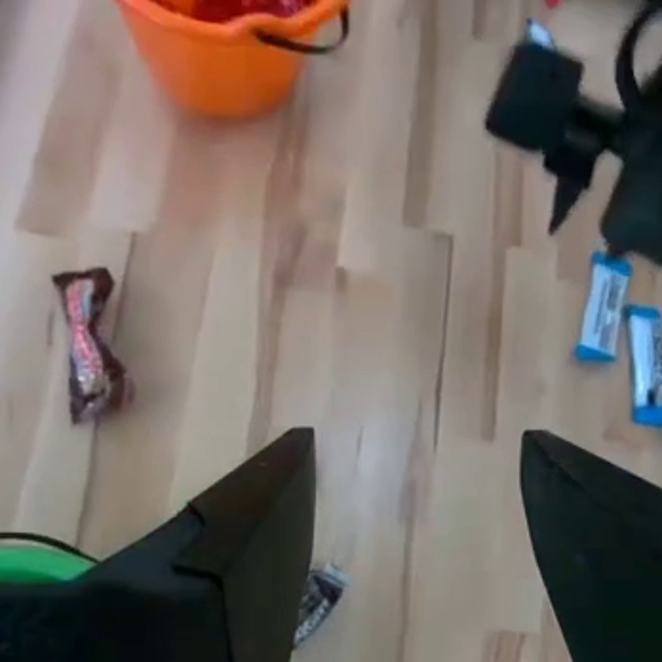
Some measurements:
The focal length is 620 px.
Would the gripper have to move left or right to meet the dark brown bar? left
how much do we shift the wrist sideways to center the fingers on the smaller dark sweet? left by 41 mm
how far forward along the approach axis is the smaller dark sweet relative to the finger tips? 208 mm
